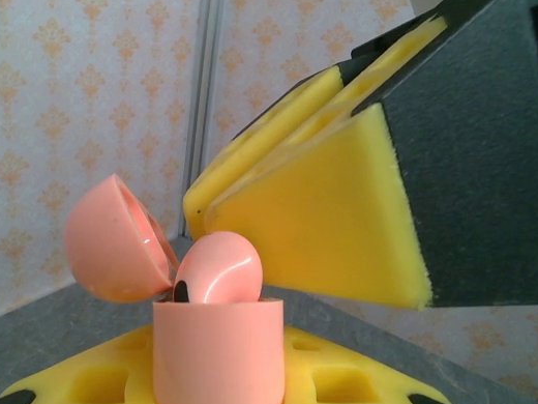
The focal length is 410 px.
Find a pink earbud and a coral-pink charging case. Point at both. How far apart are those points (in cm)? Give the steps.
Pink earbud: at (221, 268), depth ≈ 6.3 cm
Coral-pink charging case: at (219, 372), depth ≈ 5.4 cm
Difference in the image plane ≈ 1.2 cm
Depth difference = 6.3 - 5.4 = 0.9 cm
Total distance = √(difference in the image plane² + depth difference²) = √(1.2² + 0.9²) = 1.5 cm
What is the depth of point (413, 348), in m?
0.665
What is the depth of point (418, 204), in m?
0.064
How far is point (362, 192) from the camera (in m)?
0.065
